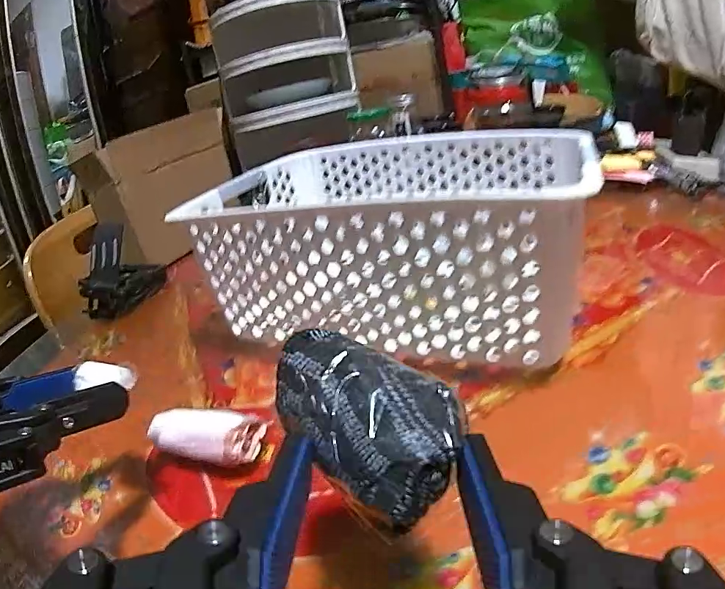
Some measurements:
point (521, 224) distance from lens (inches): 8.4
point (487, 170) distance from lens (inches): 15.9
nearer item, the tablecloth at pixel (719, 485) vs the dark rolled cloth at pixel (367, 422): dark rolled cloth
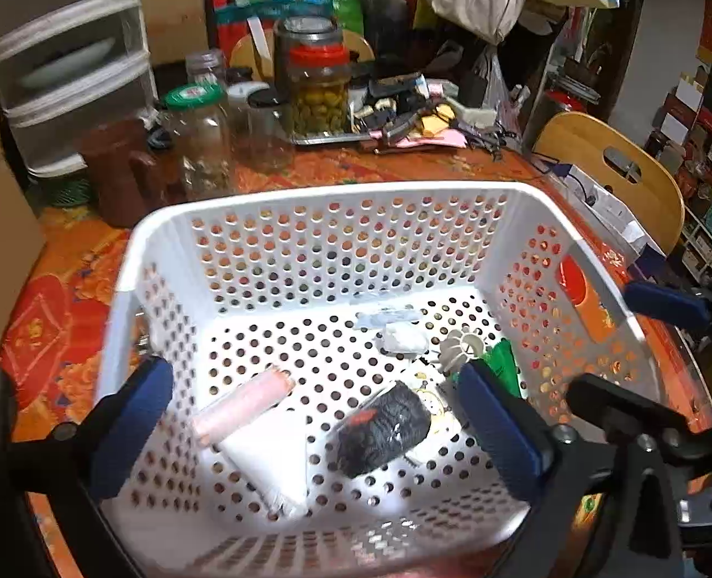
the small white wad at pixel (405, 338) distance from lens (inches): 11.1
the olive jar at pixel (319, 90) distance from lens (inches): 16.5
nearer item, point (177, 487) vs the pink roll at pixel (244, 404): point (177, 487)
